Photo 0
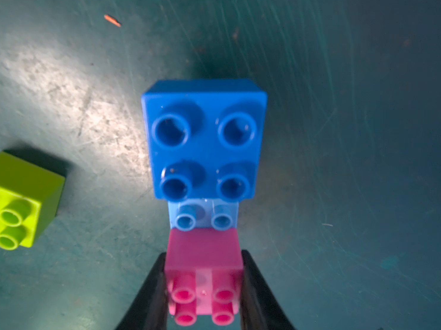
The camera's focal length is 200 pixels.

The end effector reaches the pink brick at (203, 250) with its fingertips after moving 0 cm to the left, 2 cm up and 1 cm back.
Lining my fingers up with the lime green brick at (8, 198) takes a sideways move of 9 cm to the left.
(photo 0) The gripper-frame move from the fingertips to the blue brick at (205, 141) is 0 cm to the left, 7 cm up and 1 cm back.
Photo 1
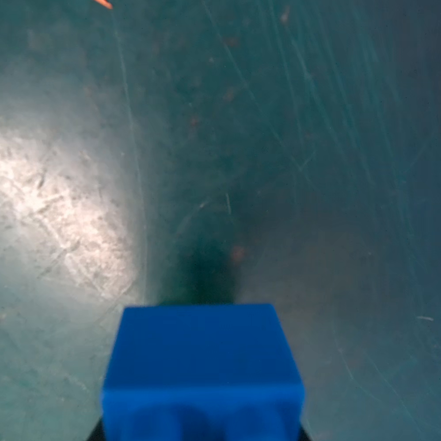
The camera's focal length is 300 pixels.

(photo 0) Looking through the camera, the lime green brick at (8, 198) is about 9 cm away.
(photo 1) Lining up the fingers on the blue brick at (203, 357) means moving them 0 cm to the left and 4 cm up.
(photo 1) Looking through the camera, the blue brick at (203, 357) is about 7 cm away.
